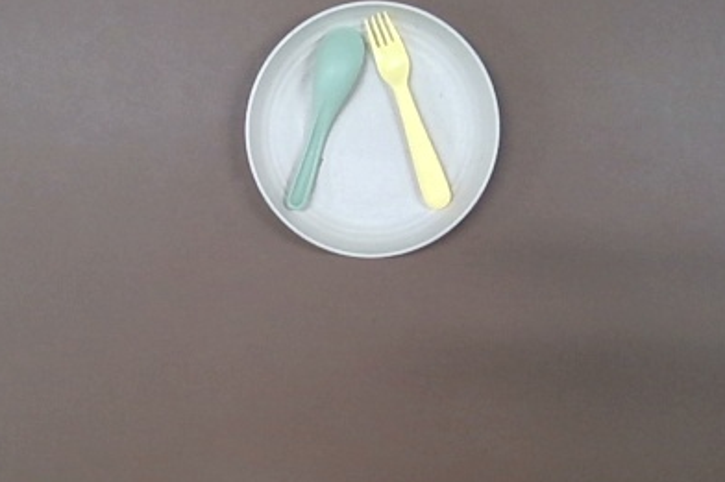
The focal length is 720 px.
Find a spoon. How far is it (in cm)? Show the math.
Pixel: (343, 48)
Opposite edges: (310, 201), (345, 28)
Apparent size = √((345 − 310)² + (201 − 28)²) = 177 px
Actual size ≈ 14.1 cm
Distance = focal length × actual size / apparent size = 720 × 14.1 / 177 = 57.4 cm
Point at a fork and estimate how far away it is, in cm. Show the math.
Pixel: (387, 48)
Opposite edges: (376, 13), (441, 208)
Apparent size = √((441 − 376)² + (208 − 13)²) = 206 px
Actual size ≈ 16.3 cm
Distance = focal length × actual size / apparent size = 720 × 16.3 / 206 = 57.0 cm
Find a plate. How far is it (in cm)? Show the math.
Pixel: (367, 215)
Opposite edges: (372, 2), (372, 257)
Apparent size = 257 − 2 = 255 px
Actual size ≈ 20.3 cm
Distance = focal length × actual size / apparent size = 720 × 20.3 / 255 = 57.3 cm
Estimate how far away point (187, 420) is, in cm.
62.9
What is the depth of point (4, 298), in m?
0.62
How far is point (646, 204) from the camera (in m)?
0.59
